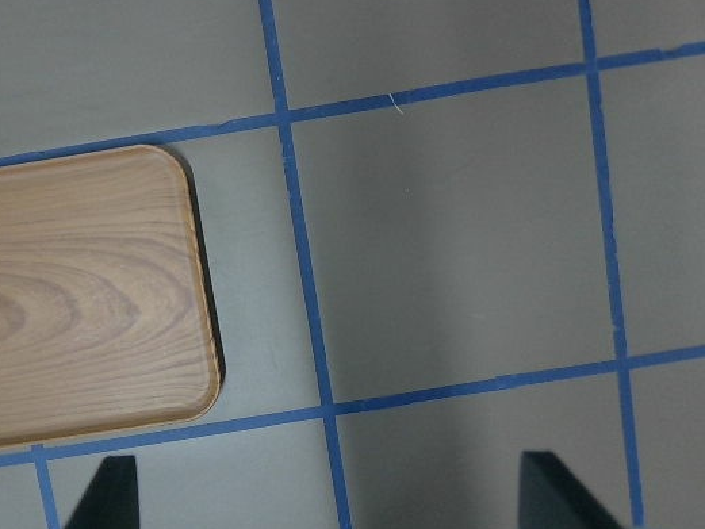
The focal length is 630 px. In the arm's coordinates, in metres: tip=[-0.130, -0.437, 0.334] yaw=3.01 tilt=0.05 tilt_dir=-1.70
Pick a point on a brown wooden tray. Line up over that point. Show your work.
Brown wooden tray: at (23, 303)
Going straight down, the gripper lands at: (294, 290)
Error right in the image ≈ -0.219 m
Error up in the image ≈ -0.007 m
Image right, in the arm's axes = (cos(yaw), sin(yaw)) = (cos(3.01), sin(3.01)) = (-0.991, 0.131)
Image up, in the arm's axes = (-sin(yaw), cos(yaw)) = (-0.131, -0.991)
Move = error right × image right + error up × image up = -0.219 × (-0.991, 0.131) + (-0.007) × (-0.131, -0.991) = (0.218, -0.022) m
New position = tip + move = (-0.130, -0.437) + (0.218, -0.022) = (0.088, -0.459) m
Length of the move = √(0.218² + (-0.022)²) = 0.219 m
Lined up already (within 0.02 m)? 0.219 ≥ 0.02, so no
